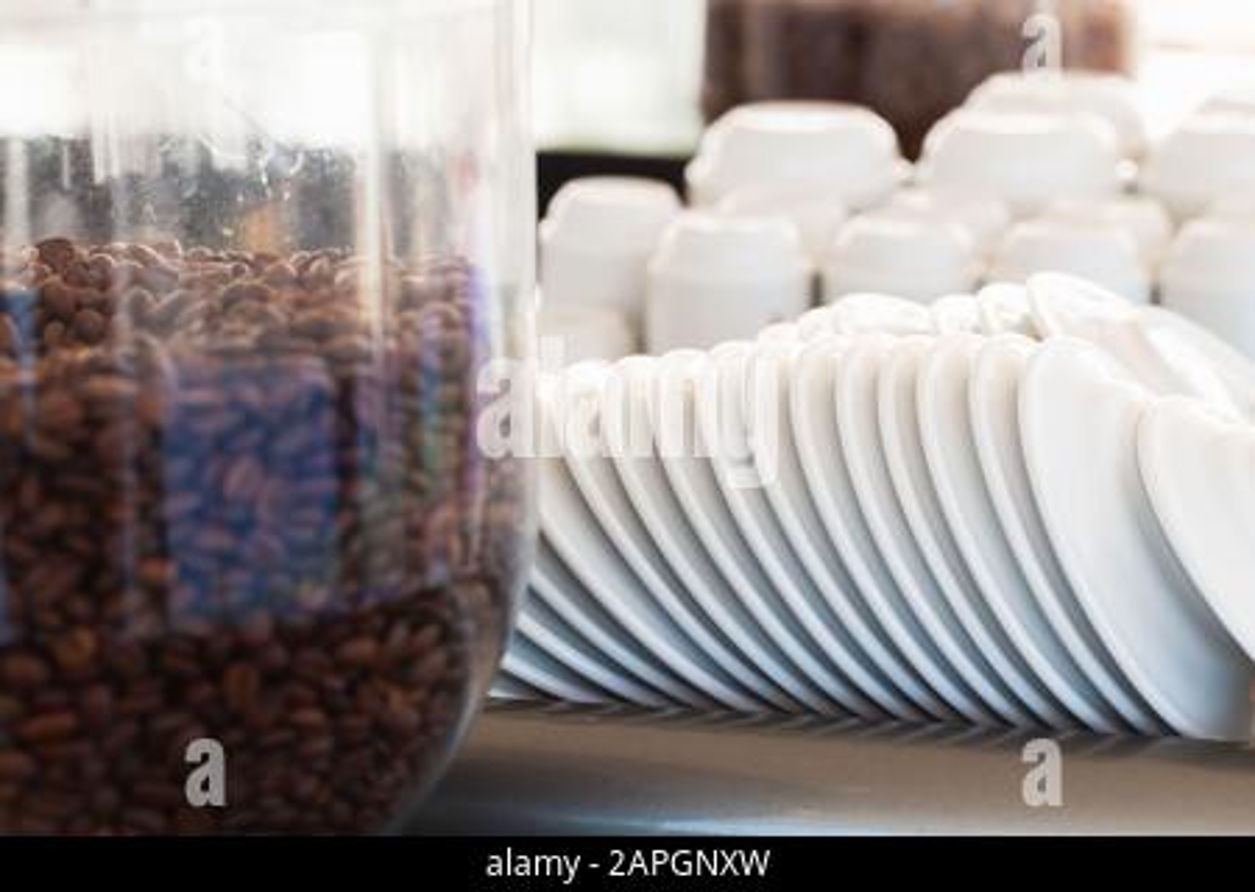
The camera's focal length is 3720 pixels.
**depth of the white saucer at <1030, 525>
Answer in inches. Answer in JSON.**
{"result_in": 42.8}

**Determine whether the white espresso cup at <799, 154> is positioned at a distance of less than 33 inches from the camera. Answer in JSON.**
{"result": false}

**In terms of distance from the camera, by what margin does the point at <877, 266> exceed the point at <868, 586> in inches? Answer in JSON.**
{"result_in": 15.8}

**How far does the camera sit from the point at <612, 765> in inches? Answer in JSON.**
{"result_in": 41.9}

